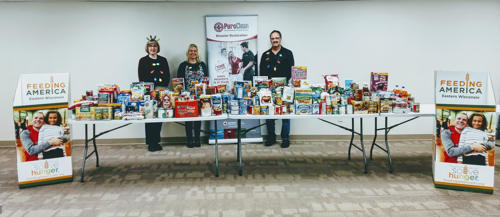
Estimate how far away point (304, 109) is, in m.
3.154
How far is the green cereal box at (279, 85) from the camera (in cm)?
343.9
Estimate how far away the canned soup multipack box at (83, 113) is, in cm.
295.9
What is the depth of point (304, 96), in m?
3.162
